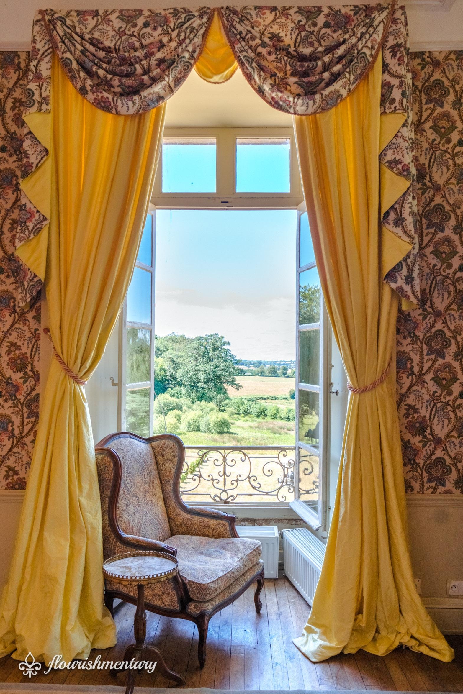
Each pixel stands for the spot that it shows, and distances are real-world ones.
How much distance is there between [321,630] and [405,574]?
0.48 meters

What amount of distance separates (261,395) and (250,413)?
30cm

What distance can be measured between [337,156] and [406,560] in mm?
1989

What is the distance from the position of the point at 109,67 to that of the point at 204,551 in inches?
98.2

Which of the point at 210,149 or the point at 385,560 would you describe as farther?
the point at 210,149

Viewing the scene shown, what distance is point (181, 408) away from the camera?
272 inches

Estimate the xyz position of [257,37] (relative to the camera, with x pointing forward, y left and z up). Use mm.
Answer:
(2430, -126, 1514)

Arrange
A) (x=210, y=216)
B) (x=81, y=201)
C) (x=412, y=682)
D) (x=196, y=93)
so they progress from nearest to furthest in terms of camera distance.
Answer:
(x=412, y=682) → (x=81, y=201) → (x=196, y=93) → (x=210, y=216)

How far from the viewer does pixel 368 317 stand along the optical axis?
2.45m

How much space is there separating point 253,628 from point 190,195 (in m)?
2.59

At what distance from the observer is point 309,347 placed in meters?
3.11

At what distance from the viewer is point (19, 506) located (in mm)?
2625

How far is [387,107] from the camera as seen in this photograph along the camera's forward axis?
2430 mm

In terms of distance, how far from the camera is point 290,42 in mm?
2434

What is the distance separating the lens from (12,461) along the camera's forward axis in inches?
104

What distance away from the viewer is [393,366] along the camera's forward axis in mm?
2553

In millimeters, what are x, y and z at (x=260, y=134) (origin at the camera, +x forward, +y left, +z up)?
(3381, -199, 1444)

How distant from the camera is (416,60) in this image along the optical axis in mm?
2582

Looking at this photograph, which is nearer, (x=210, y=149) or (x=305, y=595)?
(x=305, y=595)

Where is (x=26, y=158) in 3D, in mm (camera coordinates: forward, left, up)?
(2494, 1028, 947)

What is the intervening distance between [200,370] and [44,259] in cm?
448

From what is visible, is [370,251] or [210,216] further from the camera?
[210,216]

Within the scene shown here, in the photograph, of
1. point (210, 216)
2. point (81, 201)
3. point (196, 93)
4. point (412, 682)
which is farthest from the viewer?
point (210, 216)
